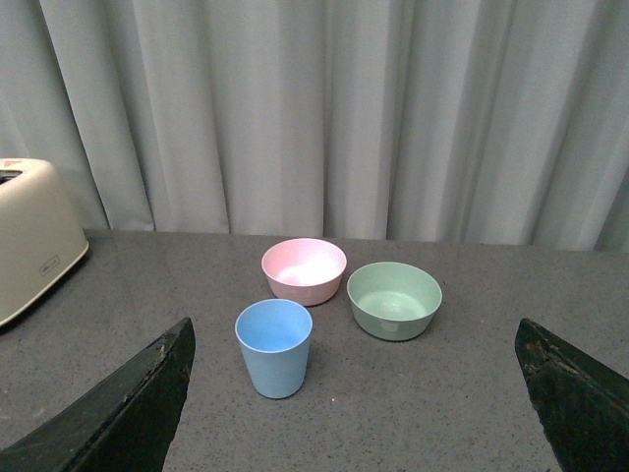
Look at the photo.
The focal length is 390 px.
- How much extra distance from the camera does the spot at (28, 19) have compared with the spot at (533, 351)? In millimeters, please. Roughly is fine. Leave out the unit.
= 428
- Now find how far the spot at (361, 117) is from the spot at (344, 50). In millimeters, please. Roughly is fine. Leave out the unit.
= 95
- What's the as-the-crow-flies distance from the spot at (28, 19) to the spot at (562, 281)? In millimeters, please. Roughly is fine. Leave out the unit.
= 837
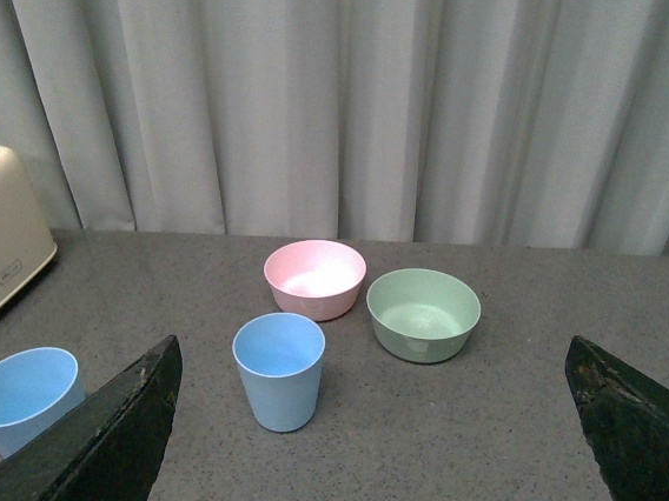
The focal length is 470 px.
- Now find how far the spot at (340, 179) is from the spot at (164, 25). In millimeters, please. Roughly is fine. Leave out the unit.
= 294
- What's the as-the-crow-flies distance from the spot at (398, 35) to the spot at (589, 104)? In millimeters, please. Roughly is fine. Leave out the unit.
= 257
